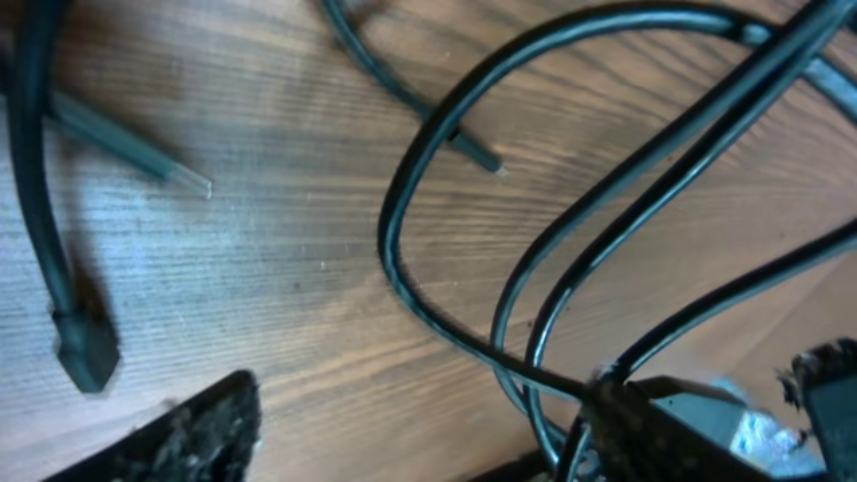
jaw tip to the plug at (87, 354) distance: 9.1 centimeters.
